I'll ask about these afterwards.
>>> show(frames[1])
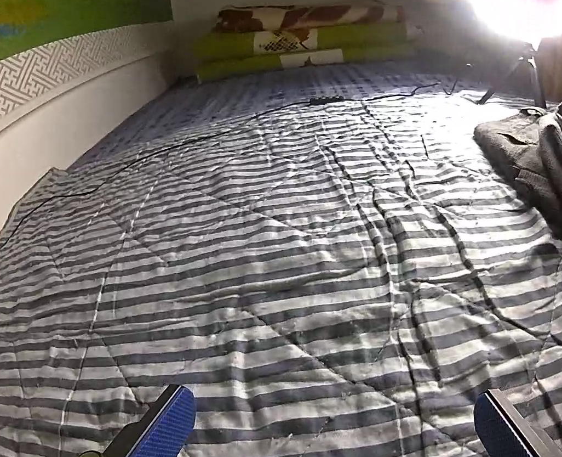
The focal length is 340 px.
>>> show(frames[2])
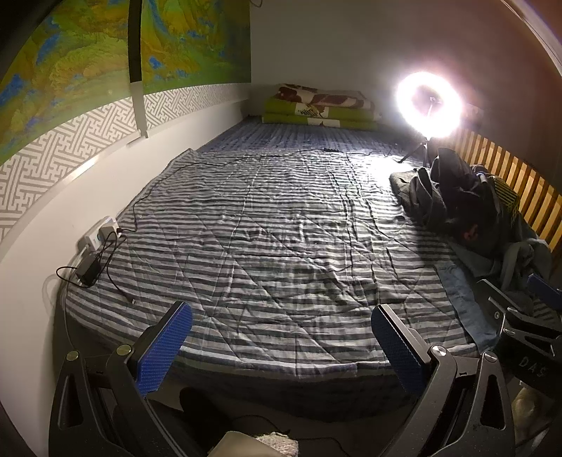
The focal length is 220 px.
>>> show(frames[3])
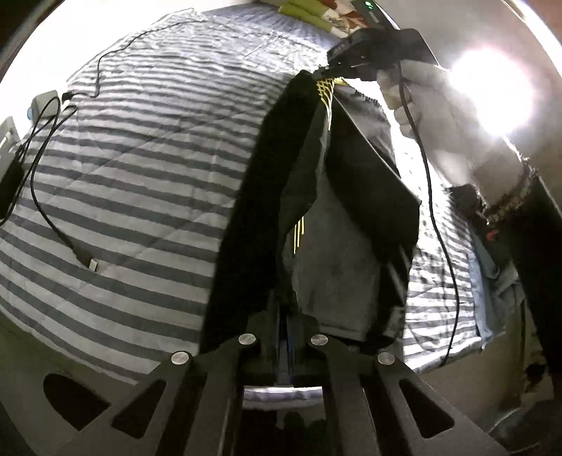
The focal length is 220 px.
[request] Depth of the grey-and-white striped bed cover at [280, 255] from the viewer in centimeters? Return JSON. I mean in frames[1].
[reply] {"value_cm": 30.8}
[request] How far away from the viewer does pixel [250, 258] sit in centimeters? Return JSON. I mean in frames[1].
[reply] {"value_cm": 31.4}
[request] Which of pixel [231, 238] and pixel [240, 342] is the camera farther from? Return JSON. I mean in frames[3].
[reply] {"value": "pixel [231, 238]"}
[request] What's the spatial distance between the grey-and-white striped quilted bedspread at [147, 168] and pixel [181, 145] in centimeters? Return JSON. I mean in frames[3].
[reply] {"value_cm": 4.7}
